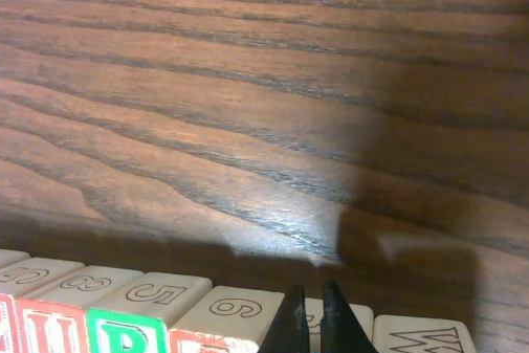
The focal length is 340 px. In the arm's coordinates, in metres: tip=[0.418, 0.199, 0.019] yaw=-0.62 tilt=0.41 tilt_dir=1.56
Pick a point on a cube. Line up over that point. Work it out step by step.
Cube: pixel (52, 308)
Spot straight below the gripper: (322, 278)
Offset right in the image ≈ -0.085 m
Offset up in the image ≈ -0.008 m
Image right, in the arm's axes = (cos(yaw), sin(yaw)) = (cos(-0.62), sin(-0.62)) = (0.814, -0.581)
Image up, in the arm's axes = (-sin(yaw), cos(yaw)) = (0.581, 0.814)
Move = offset right * image right + offset up * image up = -0.085 * (0.814, -0.581) + (-0.008) * (0.581, 0.814) = (-0.074, 0.043) m
New position = tip + move = (0.418, 0.199) + (-0.074, 0.043) = (0.344, 0.242) m
Length of the move = sqrt((-0.074)^2 + 0.043^2) = 0.086 m
Lined up before the move (within 0.02 m)? 0.086 >= 0.02, so no
